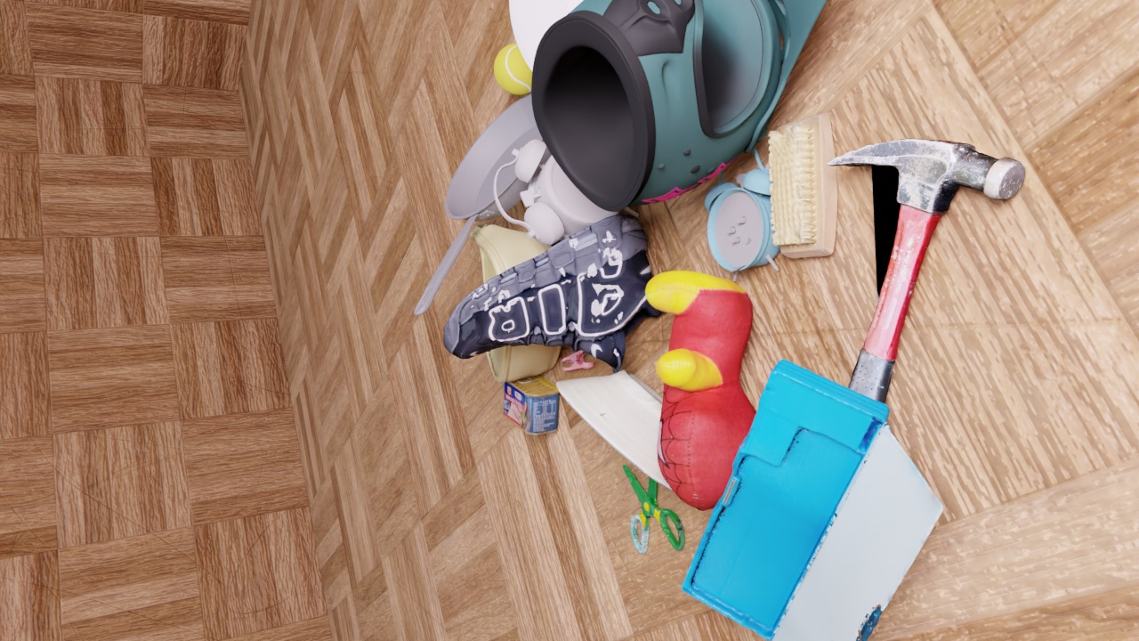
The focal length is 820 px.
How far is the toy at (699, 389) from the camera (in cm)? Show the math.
Opposite edges: (696, 271), (713, 507)
True size ≈ 21.5 cm
Size in the image = √((713 − 696)² + (507 − 271)²) = 237 px
Depth = focal length × true size ÷ size in the image = 820 × 21.5 ÷ 237 = 74.4 cm
